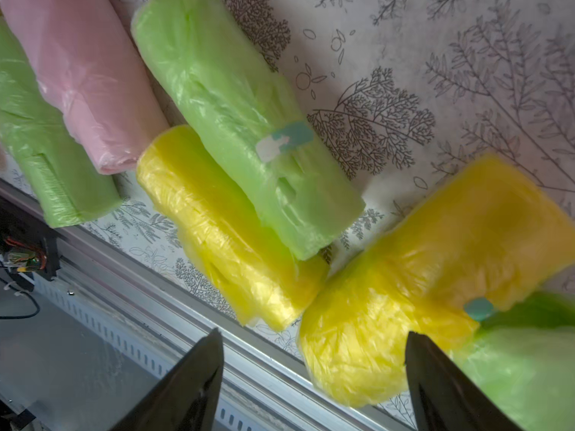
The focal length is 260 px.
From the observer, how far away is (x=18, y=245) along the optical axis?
1.094ft

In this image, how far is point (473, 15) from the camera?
10.9 centimetres

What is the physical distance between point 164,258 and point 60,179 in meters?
0.097

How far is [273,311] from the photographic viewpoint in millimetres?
153

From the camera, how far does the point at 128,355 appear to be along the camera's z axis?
1.111 feet

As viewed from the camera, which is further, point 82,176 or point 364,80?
point 82,176

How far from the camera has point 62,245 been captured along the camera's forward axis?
327mm

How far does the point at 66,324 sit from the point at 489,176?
50.1cm

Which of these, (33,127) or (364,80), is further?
(33,127)

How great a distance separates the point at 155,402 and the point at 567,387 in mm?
156

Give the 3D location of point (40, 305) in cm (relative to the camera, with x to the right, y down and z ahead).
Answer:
(-34.4, 11.8, 39.9)

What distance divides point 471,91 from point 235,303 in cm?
17.7

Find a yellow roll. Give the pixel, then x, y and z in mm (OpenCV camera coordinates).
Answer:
[437,268], at (66, 22, 107)

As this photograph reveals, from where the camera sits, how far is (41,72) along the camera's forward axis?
164 mm

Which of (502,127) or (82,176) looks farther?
(82,176)

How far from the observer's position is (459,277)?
4.04 inches

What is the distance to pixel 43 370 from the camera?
477 mm

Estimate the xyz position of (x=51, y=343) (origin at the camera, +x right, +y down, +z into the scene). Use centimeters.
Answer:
(-35.2, 18.0, 42.8)
